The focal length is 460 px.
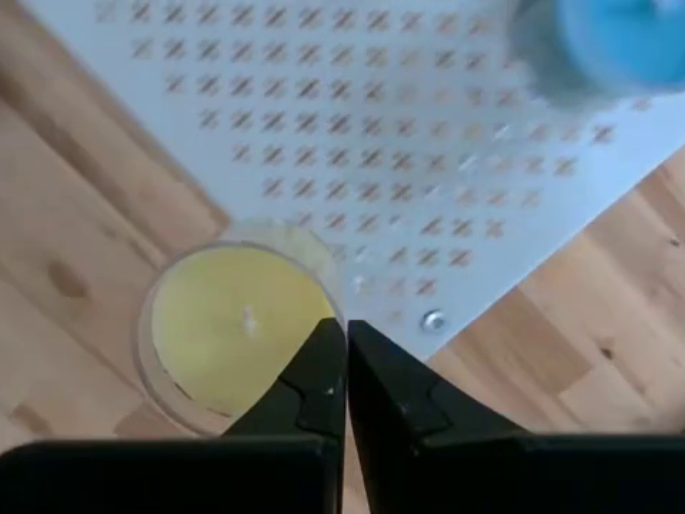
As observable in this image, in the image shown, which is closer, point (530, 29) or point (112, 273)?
point (530, 29)

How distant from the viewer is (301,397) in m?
0.067

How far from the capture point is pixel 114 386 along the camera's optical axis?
0.336 meters

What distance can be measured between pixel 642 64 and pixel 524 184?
5.1cm

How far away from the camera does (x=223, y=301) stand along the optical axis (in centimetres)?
12.3

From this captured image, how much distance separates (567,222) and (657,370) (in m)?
0.260

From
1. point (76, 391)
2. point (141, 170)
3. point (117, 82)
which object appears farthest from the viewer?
point (76, 391)

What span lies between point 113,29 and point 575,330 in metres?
0.342

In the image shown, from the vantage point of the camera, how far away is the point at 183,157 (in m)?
0.158

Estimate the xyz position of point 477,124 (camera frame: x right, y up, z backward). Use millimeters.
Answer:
(46, 45, -163)

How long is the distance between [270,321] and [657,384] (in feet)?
1.167

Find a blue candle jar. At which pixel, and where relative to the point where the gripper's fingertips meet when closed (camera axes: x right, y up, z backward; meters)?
(641, 34), offset (0.074, 0.075, -0.013)

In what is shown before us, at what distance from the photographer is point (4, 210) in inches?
12.11

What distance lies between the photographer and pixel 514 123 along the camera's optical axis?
0.163 m

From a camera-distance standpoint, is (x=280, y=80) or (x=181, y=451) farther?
(x=280, y=80)

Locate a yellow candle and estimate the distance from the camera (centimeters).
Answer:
[234,336], 12.4 centimeters

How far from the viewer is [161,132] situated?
0.156 metres

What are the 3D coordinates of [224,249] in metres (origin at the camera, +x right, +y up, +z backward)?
(-0.032, 0.002, -0.121)

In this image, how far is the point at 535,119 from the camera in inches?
6.43
